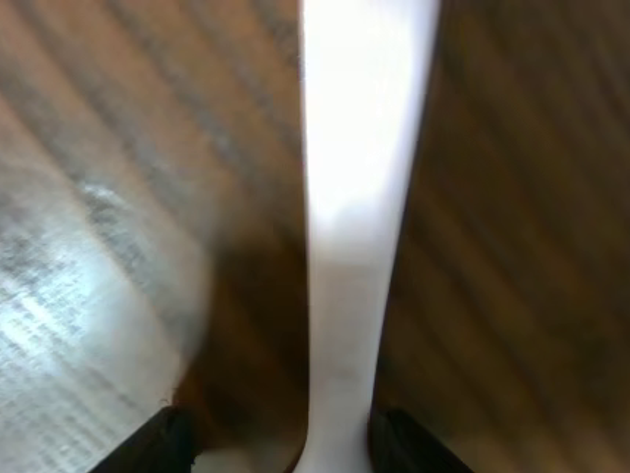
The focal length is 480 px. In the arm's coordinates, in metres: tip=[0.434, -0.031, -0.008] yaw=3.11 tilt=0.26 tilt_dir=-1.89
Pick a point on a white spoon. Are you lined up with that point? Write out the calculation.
White spoon: at (366, 35)
Spot straight below the gripper: (271, 427)
Gap right in the picture ≈ 0.016 m
Gap up in the picture ≈ 0.075 m
Picture right, in the arm's axes = (cos(yaw), sin(yaw)) = (cos(3.11), sin(3.11)) = (-1.000, 0.032)
Picture up, in the arm's axes = (-sin(yaw), cos(yaw)) = (-0.032, -1.000)
Move = gap right × picture right + gap up × picture up = 0.016 × (-1.000, 0.032) + 0.075 × (-0.032, -1.000) = (-0.018, -0.074) m
Target = tip + move = (0.434, -0.031) + (-0.018, -0.074) = (0.416, -0.105) m
Distance to move = √((-0.018)² + (-0.074)²) = 0.076 m
Lined up (within 0.02 m)? 0.076 ≥ 0.02, so no
